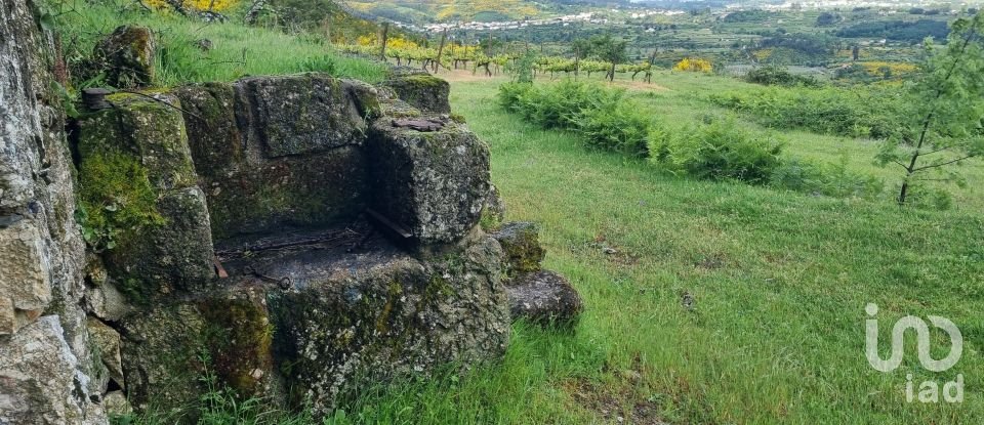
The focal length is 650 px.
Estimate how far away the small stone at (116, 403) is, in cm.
294.1
